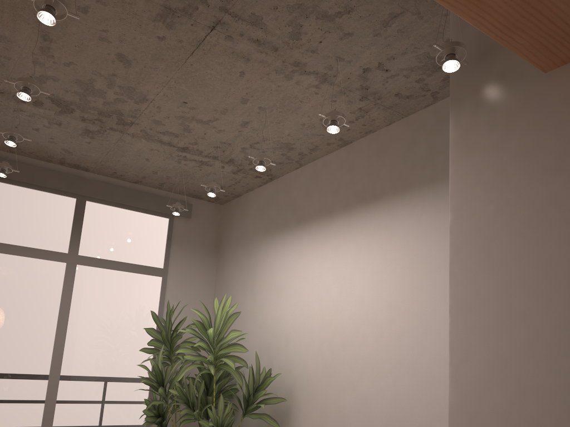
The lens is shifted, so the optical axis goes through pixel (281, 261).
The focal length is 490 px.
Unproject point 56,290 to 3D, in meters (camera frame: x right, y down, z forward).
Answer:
(-2.26, 0.30, 4.94)

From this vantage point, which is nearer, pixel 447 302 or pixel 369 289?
pixel 447 302

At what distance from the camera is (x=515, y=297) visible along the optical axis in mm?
1905

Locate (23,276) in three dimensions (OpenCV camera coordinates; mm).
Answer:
(-2515, 145, 4792)

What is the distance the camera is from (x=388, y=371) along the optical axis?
11.0ft

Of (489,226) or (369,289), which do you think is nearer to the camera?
(489,226)

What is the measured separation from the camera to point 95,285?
5.15 meters

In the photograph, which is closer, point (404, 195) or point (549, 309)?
point (549, 309)

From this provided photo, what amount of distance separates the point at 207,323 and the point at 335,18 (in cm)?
248

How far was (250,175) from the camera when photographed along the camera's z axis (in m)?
5.03

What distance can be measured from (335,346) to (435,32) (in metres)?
2.29

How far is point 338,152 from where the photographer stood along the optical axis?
424 centimetres

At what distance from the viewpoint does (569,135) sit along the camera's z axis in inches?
72.0

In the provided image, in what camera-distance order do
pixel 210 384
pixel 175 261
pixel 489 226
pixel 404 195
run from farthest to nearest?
pixel 175 261 → pixel 210 384 → pixel 404 195 → pixel 489 226

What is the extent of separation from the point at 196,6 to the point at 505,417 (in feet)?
8.02

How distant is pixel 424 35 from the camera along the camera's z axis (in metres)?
2.70

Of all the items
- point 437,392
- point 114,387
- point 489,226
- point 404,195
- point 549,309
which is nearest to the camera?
point 549,309

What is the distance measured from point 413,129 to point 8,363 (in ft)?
13.6

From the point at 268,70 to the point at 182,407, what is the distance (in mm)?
3856

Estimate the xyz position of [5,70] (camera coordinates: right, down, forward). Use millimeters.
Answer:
(-1884, -1304, 3354)

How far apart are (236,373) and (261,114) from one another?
6.78 ft

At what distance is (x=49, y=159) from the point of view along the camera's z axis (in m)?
4.97

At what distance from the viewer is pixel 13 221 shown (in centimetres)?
480
